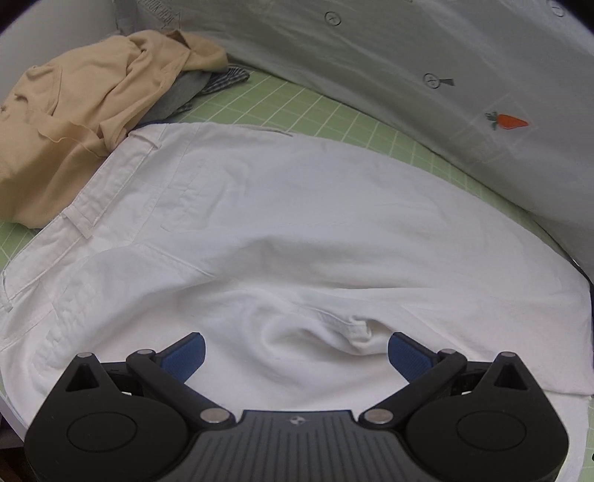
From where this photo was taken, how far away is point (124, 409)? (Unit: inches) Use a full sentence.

Point (124, 409) appears at a camera distance of 2.1 inches.

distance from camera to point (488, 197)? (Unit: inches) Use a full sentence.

The camera is separated from point (488, 197) by 17.3 inches.

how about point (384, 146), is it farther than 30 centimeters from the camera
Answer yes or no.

yes

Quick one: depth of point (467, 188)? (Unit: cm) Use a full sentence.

Looking through the camera, point (467, 188) is about 42.9 centimeters away.

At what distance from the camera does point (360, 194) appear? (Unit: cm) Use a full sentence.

Looking through the camera, point (360, 194) is about 29.5 centimeters away.

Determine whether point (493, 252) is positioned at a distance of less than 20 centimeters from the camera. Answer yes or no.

no

